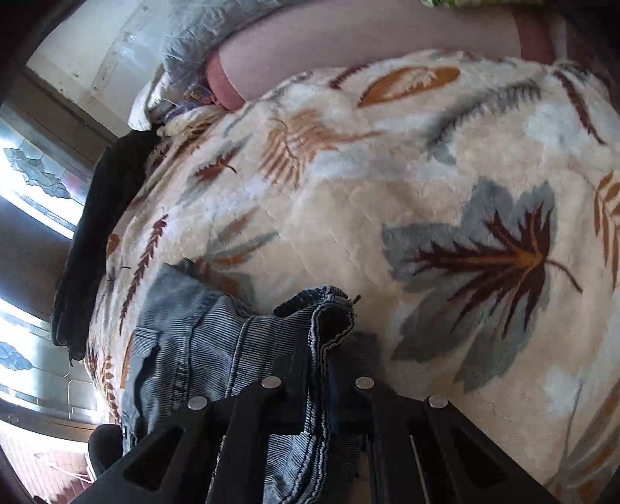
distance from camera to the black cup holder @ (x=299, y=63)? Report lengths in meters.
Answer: black cup holder not found
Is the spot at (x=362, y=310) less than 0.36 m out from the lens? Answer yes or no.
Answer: yes
